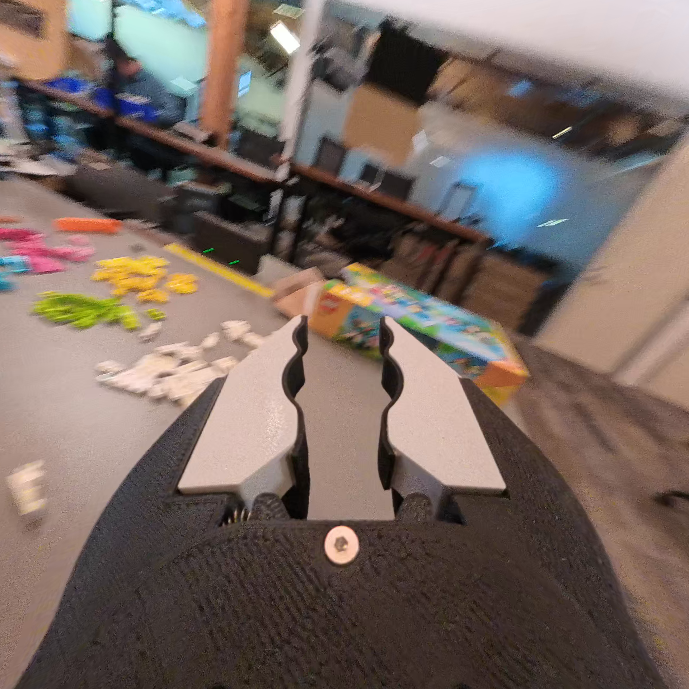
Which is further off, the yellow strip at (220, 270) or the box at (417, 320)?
yellow strip
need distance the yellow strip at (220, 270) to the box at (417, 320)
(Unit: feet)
1.0
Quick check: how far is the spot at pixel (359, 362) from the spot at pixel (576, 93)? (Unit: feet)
13.2
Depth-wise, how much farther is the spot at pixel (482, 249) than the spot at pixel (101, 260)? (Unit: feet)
10.3
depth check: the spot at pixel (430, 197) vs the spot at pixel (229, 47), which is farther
spot at pixel (430, 197)
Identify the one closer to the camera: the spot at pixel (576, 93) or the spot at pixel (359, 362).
spot at pixel (359, 362)
